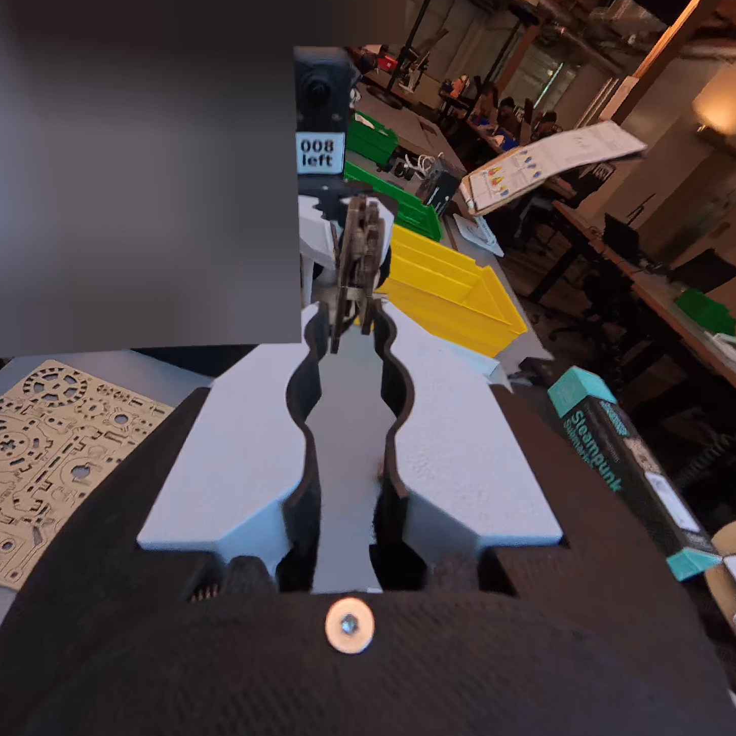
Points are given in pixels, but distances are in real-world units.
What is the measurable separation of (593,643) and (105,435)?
375 millimetres

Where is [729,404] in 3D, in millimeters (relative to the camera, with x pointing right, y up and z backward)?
(1361, -125, -1597)

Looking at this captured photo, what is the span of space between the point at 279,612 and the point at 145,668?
16mm

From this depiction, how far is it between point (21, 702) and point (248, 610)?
27mm

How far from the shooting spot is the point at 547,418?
439 mm

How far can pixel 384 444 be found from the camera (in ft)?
1.56

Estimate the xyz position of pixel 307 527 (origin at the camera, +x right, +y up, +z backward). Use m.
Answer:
(-0.012, -0.030, -0.081)

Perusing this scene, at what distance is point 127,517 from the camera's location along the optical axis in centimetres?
6.8

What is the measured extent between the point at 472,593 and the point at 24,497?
0.34m

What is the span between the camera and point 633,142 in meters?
1.06

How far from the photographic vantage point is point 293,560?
335mm

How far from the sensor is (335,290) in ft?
0.92

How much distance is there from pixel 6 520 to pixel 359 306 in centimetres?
29.1

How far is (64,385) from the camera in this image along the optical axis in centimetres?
34.7

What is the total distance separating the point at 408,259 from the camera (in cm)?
74.9

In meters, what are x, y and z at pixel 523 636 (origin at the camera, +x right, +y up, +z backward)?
(0.019, -0.032, -0.052)

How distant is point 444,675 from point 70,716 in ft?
0.13

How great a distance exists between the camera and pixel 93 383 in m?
0.36
